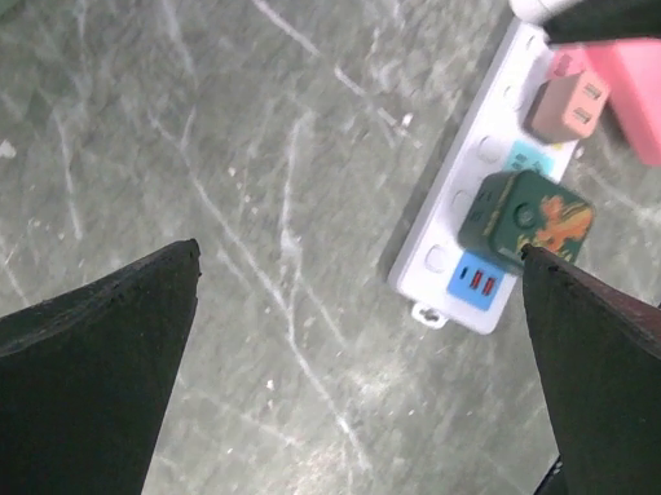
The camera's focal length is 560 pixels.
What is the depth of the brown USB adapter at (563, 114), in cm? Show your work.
Actual span ≈ 4.9 cm
Endpoints: (552, 143), (582, 71)
Apparent span = √((582 - 552)² + (143 - 71)²) = 78 px
Depth = focal length · actual span / apparent span = 560 · 4.9 / 78 = 35.2 cm
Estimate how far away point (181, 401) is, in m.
0.359
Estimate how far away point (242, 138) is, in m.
0.377
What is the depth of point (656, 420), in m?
0.077
